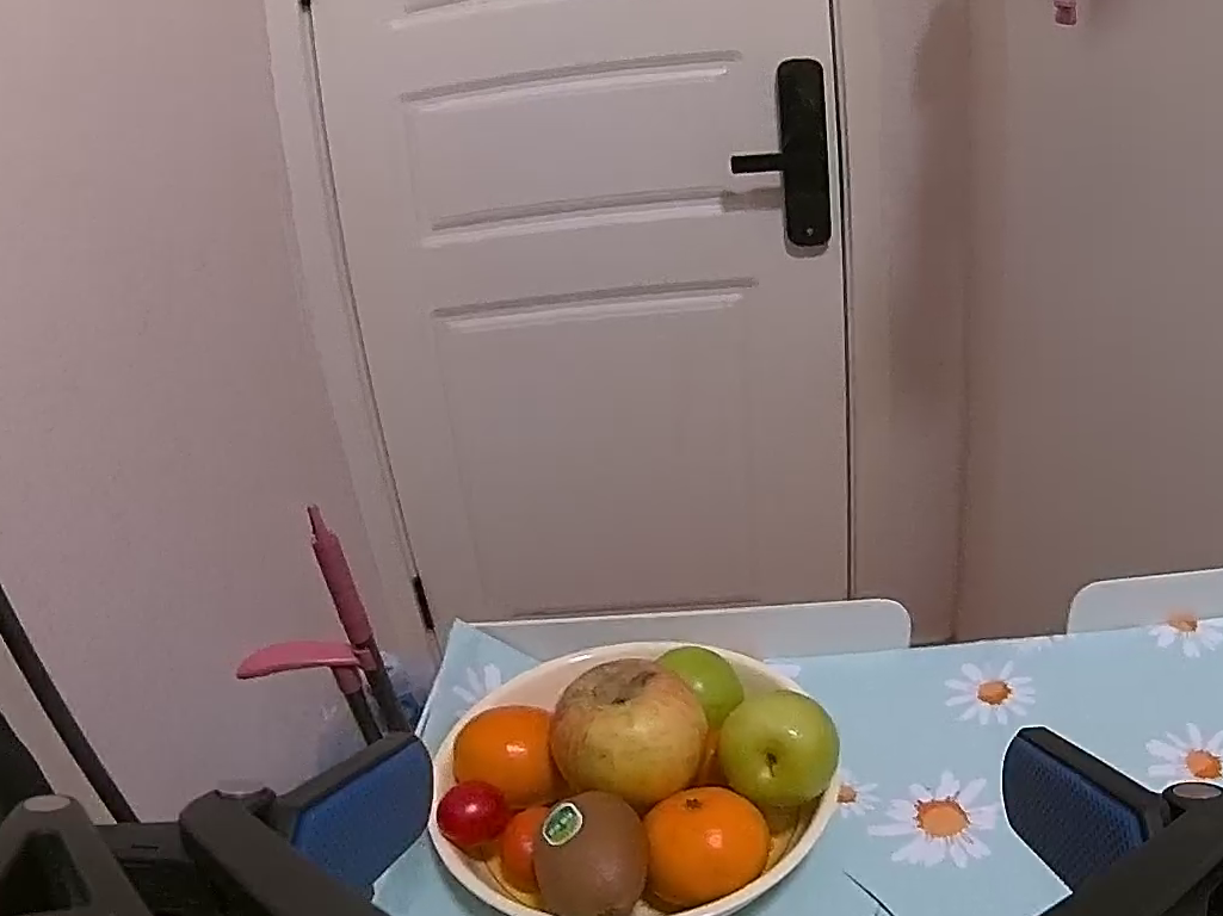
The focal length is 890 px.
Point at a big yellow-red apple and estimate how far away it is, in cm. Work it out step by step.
Location: (628, 729)
Opposite edges: (559, 767), (700, 697)
Size in the image = sqrt((700 - 559)^2 + (767 - 697)^2) = 157 px
Actual size: about 7.0 cm
Depth = focal length * actual size / size in the image = 890 * 7.0 / 157 = 39.7 cm
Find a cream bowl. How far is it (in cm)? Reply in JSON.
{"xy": [784, 849], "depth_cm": 38.4}
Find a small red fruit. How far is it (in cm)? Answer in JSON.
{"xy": [473, 812], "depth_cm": 37.5}
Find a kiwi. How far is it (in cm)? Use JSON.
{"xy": [592, 858], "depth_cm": 33.1}
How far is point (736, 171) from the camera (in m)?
1.149
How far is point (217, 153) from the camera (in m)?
0.955
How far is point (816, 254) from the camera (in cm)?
125.5
